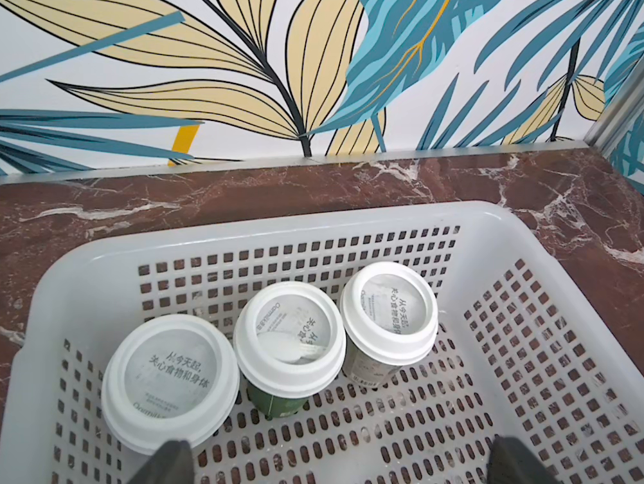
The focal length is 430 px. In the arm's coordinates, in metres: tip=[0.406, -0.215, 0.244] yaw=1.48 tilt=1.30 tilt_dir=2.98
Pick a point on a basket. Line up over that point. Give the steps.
Basket: at (271, 236)
Where the gripper would land: below the image
Offset right in the image ≈ -0.016 m
Offset up in the image ≈ 0.171 m
Image right, in the arm's axes = (cos(yaw), sin(yaw)) = (cos(1.48), sin(1.48)) = (0.091, 0.996)
Image up, in the arm's axes = (-sin(yaw), cos(yaw)) = (-0.996, 0.091)
Move = offset right × image right + offset up × image up = -0.016 × (0.091, 0.996) + 0.171 × (-0.996, 0.091) = (-0.172, 0.000) m
New position = tip + move = (0.406, -0.215) + (-0.172, 0.000) = (0.234, -0.215) m
Length of the move = √((-0.172)² + 0.000²) = 0.172 m
Lined up before moving (within 0.02 m)? 0.172 ≥ 0.02, so no
